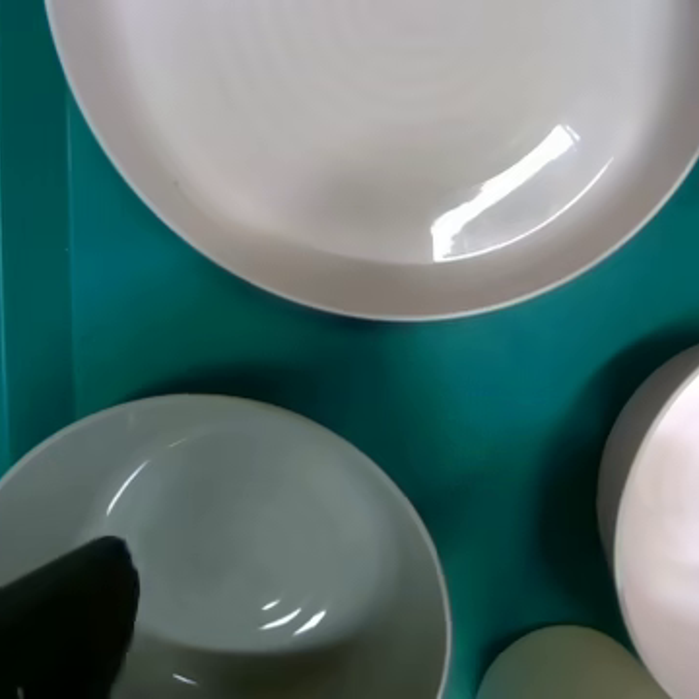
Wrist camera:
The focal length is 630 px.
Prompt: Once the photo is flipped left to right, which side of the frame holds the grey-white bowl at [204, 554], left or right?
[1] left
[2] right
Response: 2

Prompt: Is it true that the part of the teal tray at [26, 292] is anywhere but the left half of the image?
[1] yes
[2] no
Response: 2

